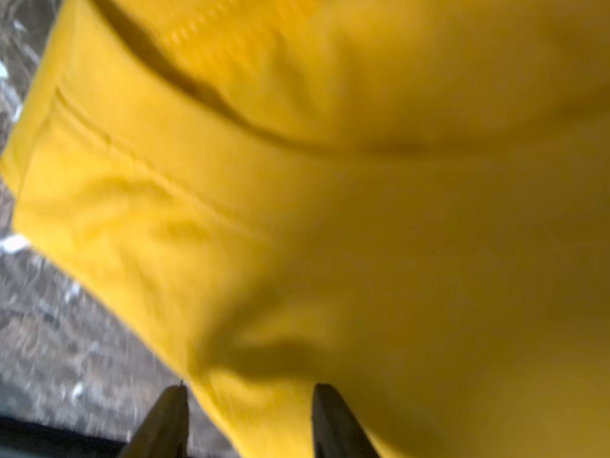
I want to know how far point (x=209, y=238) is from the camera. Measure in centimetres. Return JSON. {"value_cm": 9}
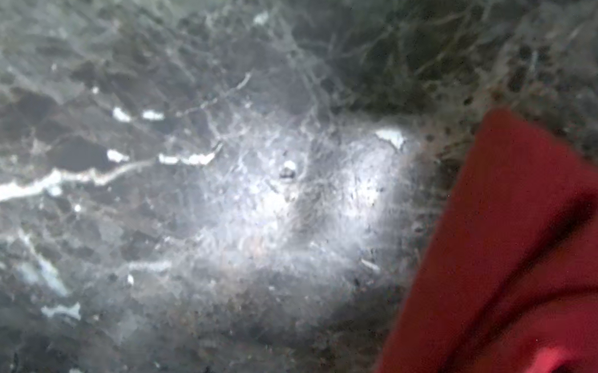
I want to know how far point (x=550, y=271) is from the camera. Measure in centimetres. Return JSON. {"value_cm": 9}
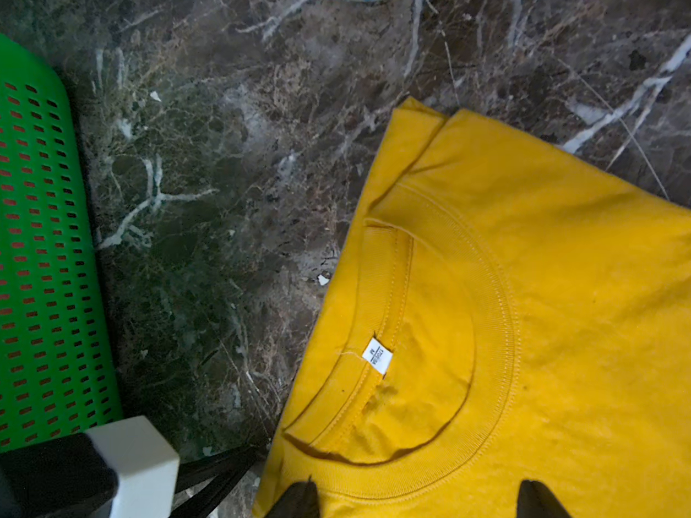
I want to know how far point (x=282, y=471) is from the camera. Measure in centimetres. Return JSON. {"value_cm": 24}
